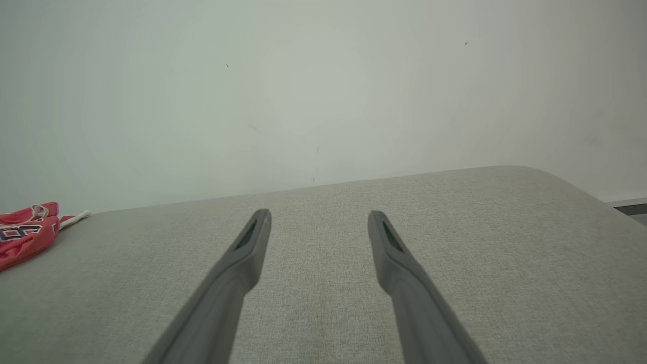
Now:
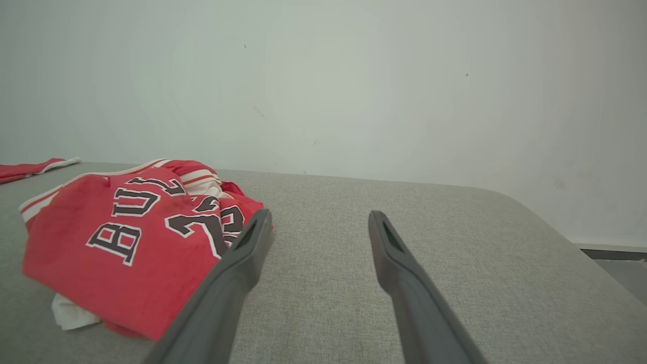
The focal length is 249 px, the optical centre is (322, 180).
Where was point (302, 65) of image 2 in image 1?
[289, 72]
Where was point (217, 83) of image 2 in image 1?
[208, 109]
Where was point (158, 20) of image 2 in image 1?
[139, 58]
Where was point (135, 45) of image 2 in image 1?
[123, 88]
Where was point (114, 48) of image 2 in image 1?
[104, 94]
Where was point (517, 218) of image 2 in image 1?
[553, 196]
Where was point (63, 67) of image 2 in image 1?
[61, 123]
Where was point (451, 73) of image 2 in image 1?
[448, 47]
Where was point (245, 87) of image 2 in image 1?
[237, 106]
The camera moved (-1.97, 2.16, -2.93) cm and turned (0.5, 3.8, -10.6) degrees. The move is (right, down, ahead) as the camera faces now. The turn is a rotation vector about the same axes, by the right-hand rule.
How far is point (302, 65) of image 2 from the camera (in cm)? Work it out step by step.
Match in image 1: (289, 72)
Lens distortion: small
Corrected for the turn = (289, 72) rotated by (-0.5, -3.8, 10.6) degrees = (293, 68)
Disparity in x = 293 - 302 = -9 px, too small to triangulate
Depth by eye ~ 63.4 cm
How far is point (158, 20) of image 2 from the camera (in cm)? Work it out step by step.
Match in image 1: (139, 58)
Lens distortion: small
Corrected for the turn = (139, 58) rotated by (-0.5, -3.8, 10.6) degrees = (141, 20)
Disparity in x = 141 - 158 = -17 px
Pixels from centre = 141 - 322 = -181 px
Depth = (focal length * move right - pixels from centre * move ahead) / disparity = (249 * (-1.97) - (-181) * (-2.93)) / (-17) = (-490.53 - 530.33) / (-17) = -1020.86 / (-17) = 60.1 cm
